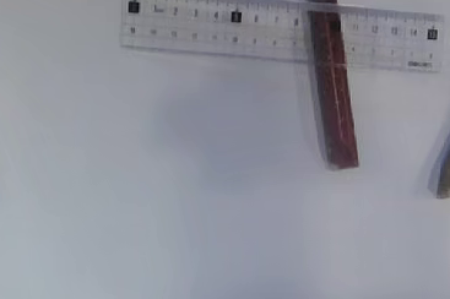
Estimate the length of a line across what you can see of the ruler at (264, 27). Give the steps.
Actual size ≈ 16.3 cm
Edges: (123, 15), (443, 44)
Size in the image = sqrt((443 - 123)^2 + (44 - 15)^2) = 321 px
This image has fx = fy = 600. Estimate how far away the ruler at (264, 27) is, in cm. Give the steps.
Depth = focal length * actual size / size in the image = 600 * 16.3 / 321 = 30.5 cm
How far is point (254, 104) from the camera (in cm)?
31.1
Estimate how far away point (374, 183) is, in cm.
32.9
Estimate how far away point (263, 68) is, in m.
0.31
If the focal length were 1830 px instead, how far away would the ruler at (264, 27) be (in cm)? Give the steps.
Depth = focal length * actual size / size in the image = 1830 * 16.3 / 321 = 92.9 cm
